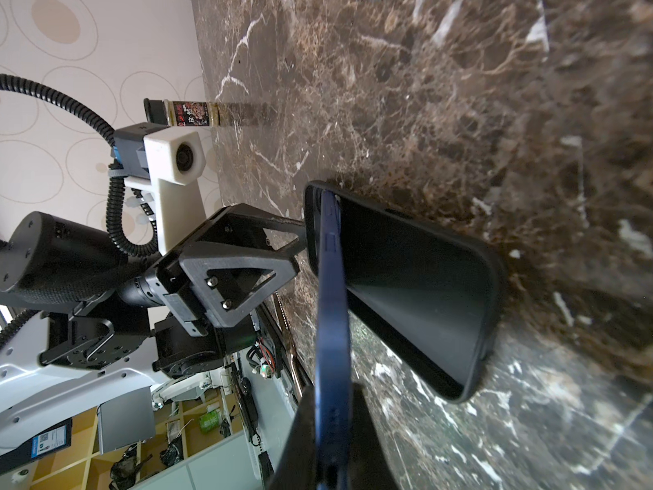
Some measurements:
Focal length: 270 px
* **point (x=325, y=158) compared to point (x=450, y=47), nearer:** point (x=450, y=47)
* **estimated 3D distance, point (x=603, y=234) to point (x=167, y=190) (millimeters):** 233
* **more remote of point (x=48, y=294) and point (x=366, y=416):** point (x=48, y=294)
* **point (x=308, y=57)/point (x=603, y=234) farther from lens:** point (x=308, y=57)
